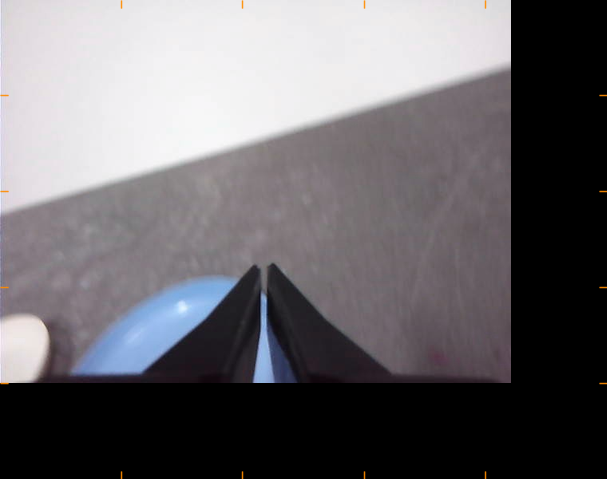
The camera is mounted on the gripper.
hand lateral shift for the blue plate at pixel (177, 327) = Left by 8.4 centimeters
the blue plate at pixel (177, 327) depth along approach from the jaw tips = 17.8 centimeters
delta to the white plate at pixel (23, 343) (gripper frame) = Left by 26.7 centimeters, down by 23.5 centimeters, forward by 20.9 centimeters
